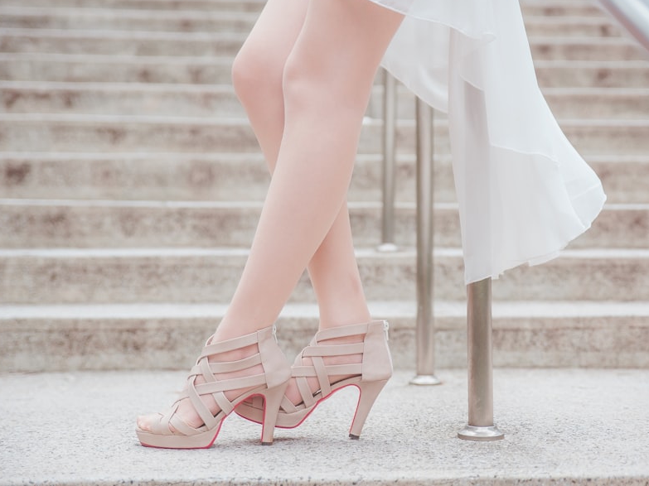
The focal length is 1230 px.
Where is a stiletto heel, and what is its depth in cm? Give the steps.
Pixel: (323, 372)
Edge pixels: (255, 421), (388, 337)
Size in the image = sqrt((388 - 255)^2 + (421 - 337)^2) = 157 px
Physical size: about 20.8 cm
Distance = focal length * physical size / size in the image = 1230 * 20.8 / 157 = 163.0 cm
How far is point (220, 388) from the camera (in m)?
1.567
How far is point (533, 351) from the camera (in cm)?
216.8
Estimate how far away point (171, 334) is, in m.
2.143
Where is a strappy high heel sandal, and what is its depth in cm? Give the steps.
Pixel: (217, 389)
Edge pixels: (146, 445), (282, 351)
Size in the image = sqrt((282 - 146)^2 + (445 - 351)^2) = 165 px
Physical size: about 21.3 cm
Distance = focal length * physical size / size in the image = 1230 * 21.3 / 165 = 158.8 cm
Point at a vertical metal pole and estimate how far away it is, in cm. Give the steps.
Pixel: (424, 247)
Edge pixels: (419, 98), (424, 384)
Size in the image = sqrt((424 - 419)^2 + (384 - 98)^2) = 286 px
Physical size: about 46.7 cm
Distance = focal length * physical size / size in the image = 1230 * 46.7 / 286 = 200.8 cm
